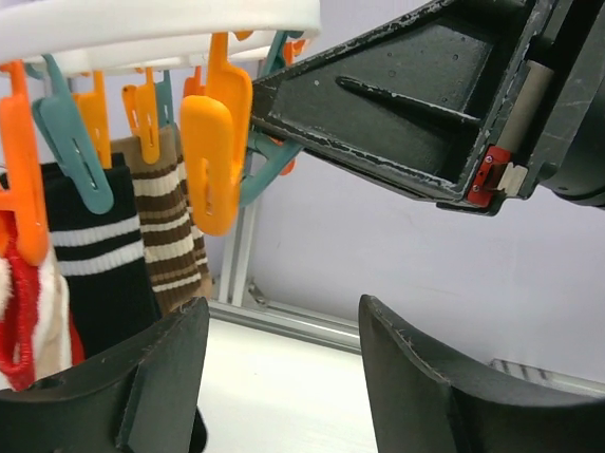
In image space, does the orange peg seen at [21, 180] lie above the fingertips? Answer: Yes.
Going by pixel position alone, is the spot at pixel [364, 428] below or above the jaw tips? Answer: Below.
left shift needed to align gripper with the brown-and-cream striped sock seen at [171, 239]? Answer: Yes.
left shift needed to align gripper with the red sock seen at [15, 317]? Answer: Yes.
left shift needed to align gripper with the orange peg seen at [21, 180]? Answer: Yes.
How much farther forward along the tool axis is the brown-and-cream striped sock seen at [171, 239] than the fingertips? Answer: 16.2 centimeters.
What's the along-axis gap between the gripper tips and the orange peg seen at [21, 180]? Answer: 3.1 centimeters.
